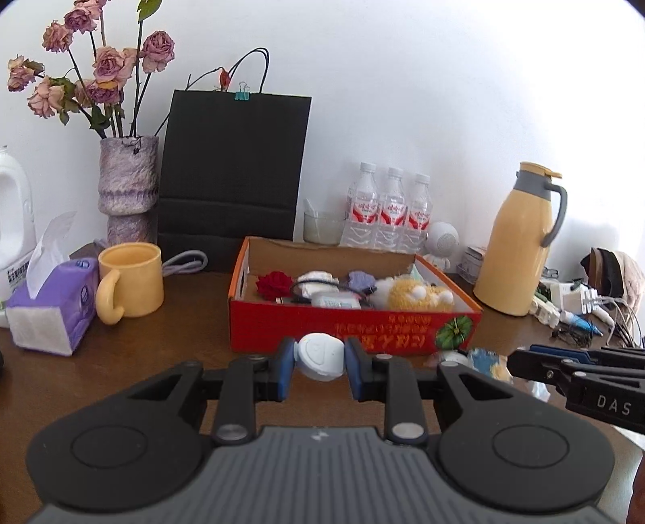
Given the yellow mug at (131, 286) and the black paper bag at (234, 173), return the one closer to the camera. The yellow mug.
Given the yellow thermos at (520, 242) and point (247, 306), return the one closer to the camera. Point (247, 306).
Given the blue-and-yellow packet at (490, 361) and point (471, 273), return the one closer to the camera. The blue-and-yellow packet at (490, 361).
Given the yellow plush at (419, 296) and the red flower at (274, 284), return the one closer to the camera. The yellow plush.
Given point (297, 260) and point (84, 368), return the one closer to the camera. Point (84, 368).
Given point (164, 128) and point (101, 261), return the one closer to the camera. Point (101, 261).
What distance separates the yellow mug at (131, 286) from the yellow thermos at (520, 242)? 0.657 m.
